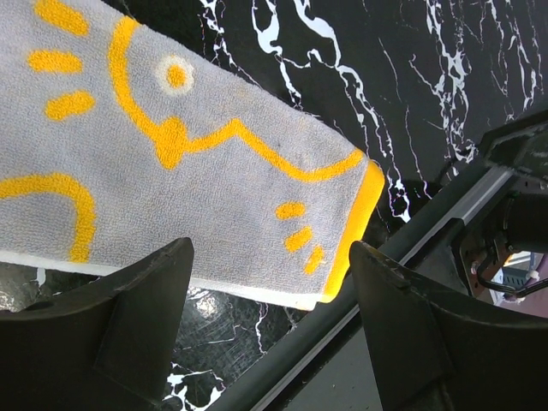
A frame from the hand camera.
Relative to the end effector, the towel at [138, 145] falls on the left.
The along-axis distance from the fingertips to the towel works out to 5.0 cm.
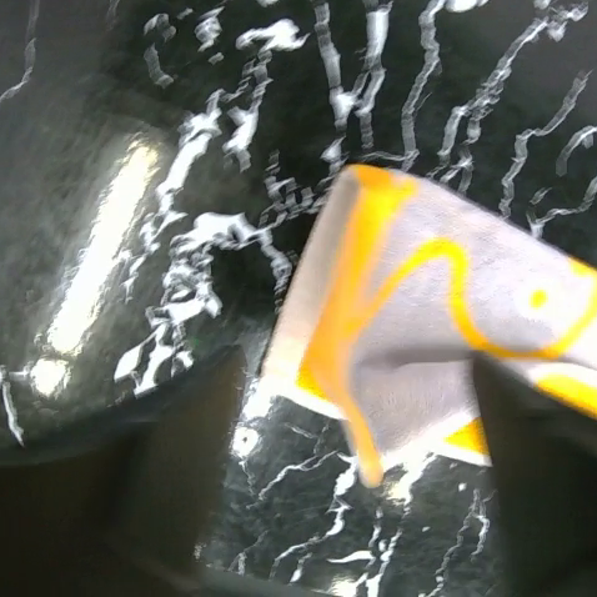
Relative to the end effector, the towel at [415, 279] falls on the right.
The along-axis distance from the fingertips to the towel works out to 6.4 cm.
